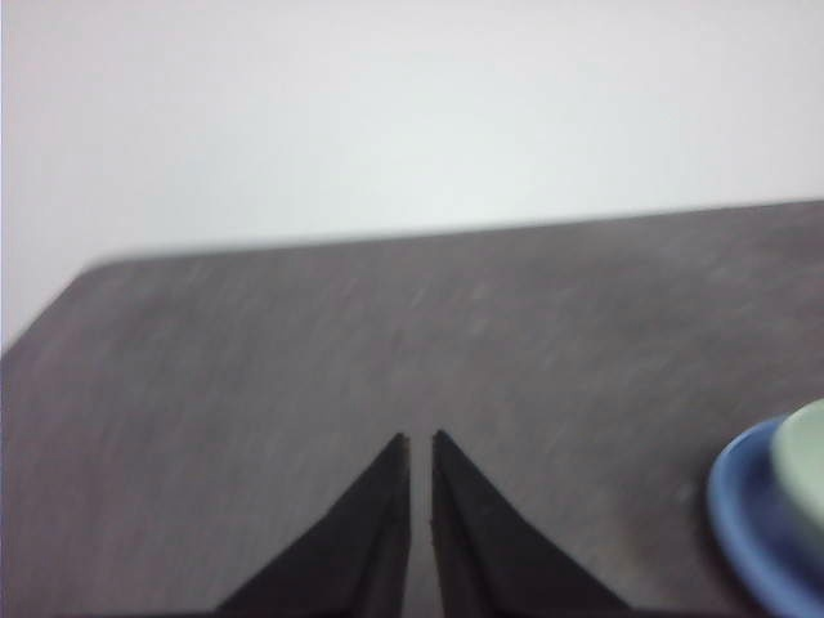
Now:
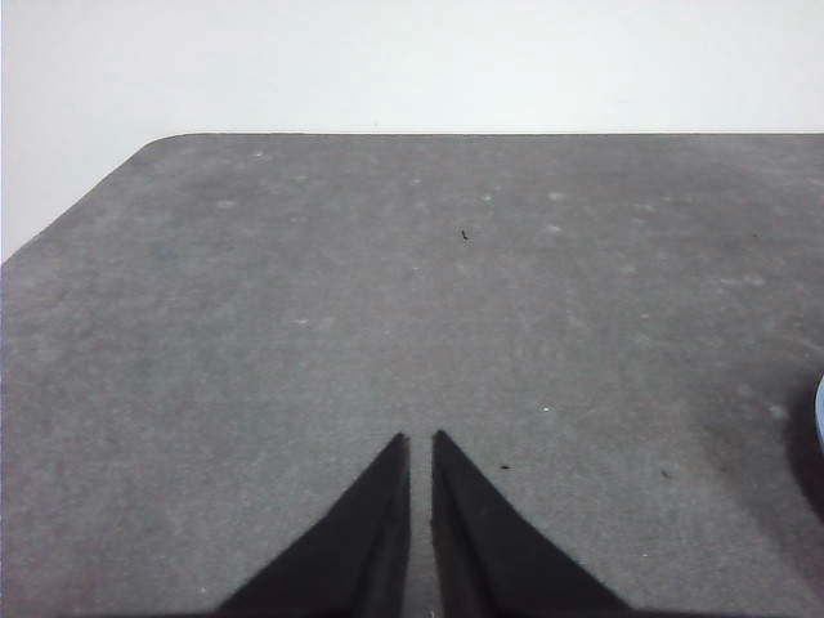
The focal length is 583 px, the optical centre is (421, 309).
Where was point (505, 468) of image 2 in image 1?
hidden
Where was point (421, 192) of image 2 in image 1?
[353, 298]
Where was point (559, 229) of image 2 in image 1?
[483, 326]
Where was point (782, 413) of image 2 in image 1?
[687, 496]
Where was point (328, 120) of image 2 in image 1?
[261, 232]
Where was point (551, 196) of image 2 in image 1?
[474, 293]
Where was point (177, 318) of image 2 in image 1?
[116, 456]
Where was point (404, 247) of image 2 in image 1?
[340, 357]
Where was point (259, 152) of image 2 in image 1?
[194, 269]
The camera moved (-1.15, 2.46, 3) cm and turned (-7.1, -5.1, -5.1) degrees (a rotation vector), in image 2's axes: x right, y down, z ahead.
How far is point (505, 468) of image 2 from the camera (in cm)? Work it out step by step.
Match in image 1: hidden, so can't triangulate
Depth by eye ~ 27.1 cm
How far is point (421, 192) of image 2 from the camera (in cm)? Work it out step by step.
Match in image 1: (353, 298)
Lens distortion: small
Without the rotation = (353, 298) rotated by (7.1, 5.1, 5.1) degrees = (409, 222)
Disparity in y = 222 - 192 = 30 px
Pixels from centre = 222 - 309 = -87 px
Depth = (focal length * move down - pixels from centre * move ahead) / disparity = (583 * 2.46 - (-87) * 3) / 30 = (1434.18 - (-261)) / 30 = 1695.18 / 30 = 56.5 cm
